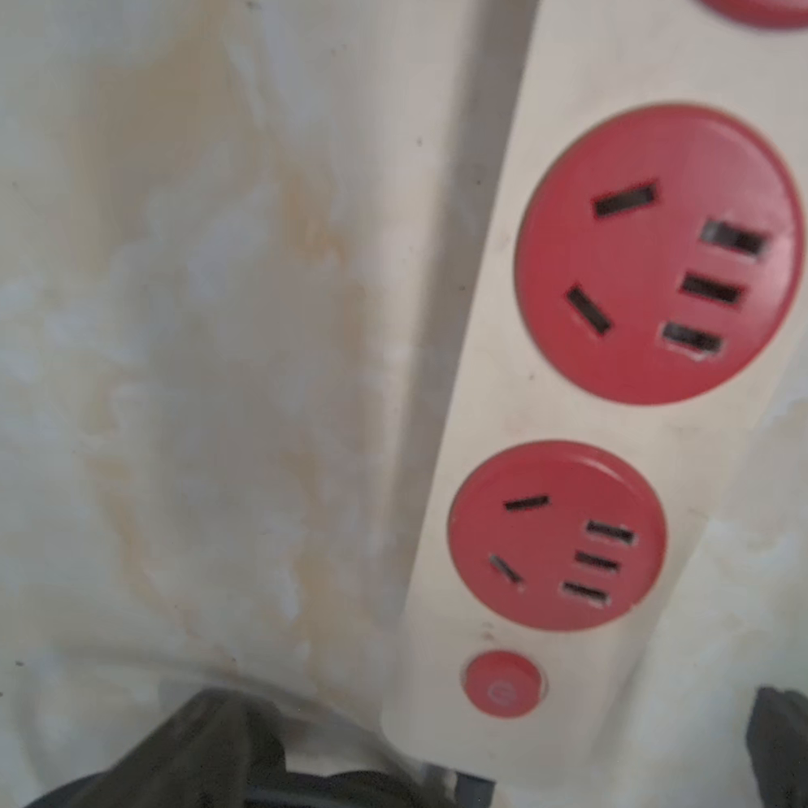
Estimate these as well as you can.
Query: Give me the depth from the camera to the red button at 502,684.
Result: 106 millimeters
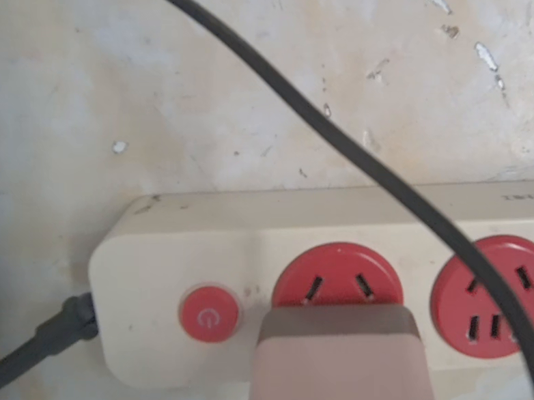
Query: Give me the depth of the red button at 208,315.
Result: 121 millimeters
